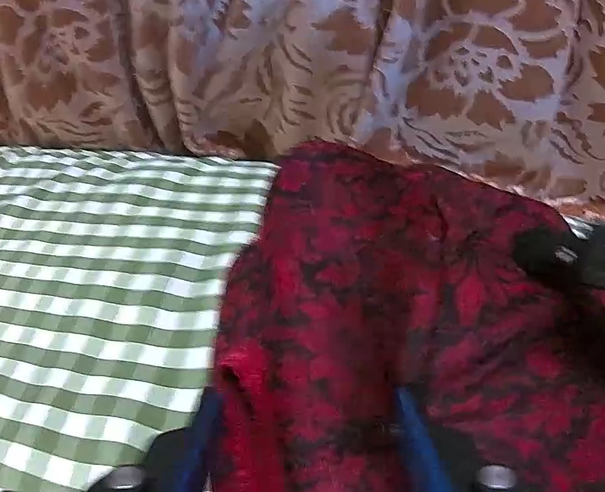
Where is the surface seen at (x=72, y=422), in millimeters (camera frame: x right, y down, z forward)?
(-126, 93, 193)

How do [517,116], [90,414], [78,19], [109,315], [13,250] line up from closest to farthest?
1. [90,414]
2. [109,315]
3. [13,250]
4. [78,19]
5. [517,116]

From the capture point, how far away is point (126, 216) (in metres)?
0.35

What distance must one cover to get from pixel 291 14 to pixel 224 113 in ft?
0.44

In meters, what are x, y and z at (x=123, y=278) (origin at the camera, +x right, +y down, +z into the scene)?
(-0.128, 0.021, 0.286)

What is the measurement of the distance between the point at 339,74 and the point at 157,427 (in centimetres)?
34.4

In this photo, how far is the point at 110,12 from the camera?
351 mm

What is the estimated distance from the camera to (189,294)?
0.911 ft

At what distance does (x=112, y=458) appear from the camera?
0.18 metres

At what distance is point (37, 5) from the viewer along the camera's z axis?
324 millimetres

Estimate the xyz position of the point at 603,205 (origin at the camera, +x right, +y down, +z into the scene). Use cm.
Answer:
(39.3, -6.4, 45.7)

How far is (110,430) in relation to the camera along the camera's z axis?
0.622ft

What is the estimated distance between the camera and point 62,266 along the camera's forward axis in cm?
29.3

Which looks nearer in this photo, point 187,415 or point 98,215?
point 187,415

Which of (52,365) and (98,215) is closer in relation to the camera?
(52,365)

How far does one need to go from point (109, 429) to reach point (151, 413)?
0.03 metres

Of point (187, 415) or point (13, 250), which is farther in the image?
point (13, 250)

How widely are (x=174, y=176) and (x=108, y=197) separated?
67 millimetres

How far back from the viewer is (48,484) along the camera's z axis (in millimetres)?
162

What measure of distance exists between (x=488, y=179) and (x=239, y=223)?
1.034 feet

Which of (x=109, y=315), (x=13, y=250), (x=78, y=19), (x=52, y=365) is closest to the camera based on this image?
(x=52, y=365)

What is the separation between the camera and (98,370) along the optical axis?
225mm

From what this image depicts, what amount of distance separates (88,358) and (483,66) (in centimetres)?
42.6
